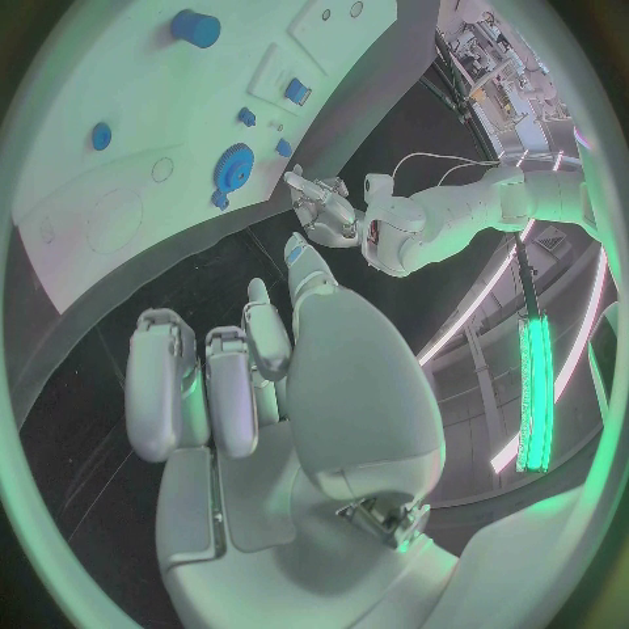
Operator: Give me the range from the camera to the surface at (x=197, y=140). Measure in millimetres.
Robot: 124 mm
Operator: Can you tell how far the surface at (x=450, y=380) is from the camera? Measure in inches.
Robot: 81.6 in
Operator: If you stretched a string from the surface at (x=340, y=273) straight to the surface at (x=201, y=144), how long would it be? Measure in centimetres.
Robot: 94.2 cm
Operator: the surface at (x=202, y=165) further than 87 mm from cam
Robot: yes
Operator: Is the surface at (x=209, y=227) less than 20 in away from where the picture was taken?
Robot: yes
